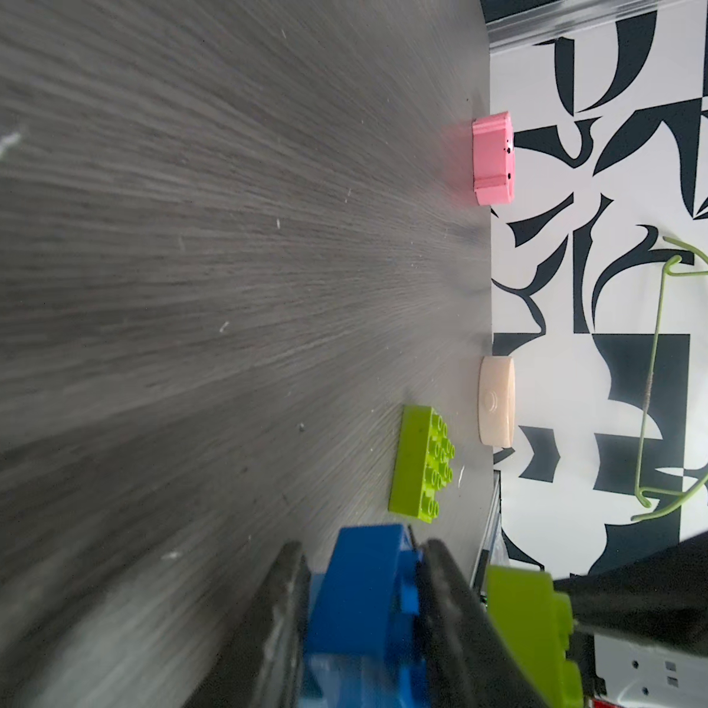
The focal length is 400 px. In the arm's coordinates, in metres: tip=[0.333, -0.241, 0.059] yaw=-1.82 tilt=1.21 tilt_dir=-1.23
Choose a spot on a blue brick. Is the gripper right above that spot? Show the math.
Blue brick: pixel (361, 582)
Going straight down, the gripper lands at: (356, 564)
Offset right in the picture ≈ -0.006 m
Offset up in the picture ≈ -0.001 m
Picture right, in the arm's axes = (cos(yaw), sin(yaw)) = (cos(-1.82), sin(-1.82)) = (-0.247, -0.969)
Picture up, in the arm's axes = (-sin(yaw), cos(yaw)) = (0.969, -0.247)
Move = offset right × picture right + offset up × picture up = -0.006 × (-0.247, -0.969) + (-0.001) × (0.969, -0.247) = (0.001, 0.006) m
New position = tip + move = (0.333, -0.241) + (0.001, 0.006) = (0.334, -0.235) m
Distance to move = √(0.001² + 0.006²) = 0.006 m
Lined up (within 0.02 m)? 0.006 < 0.02, so yes
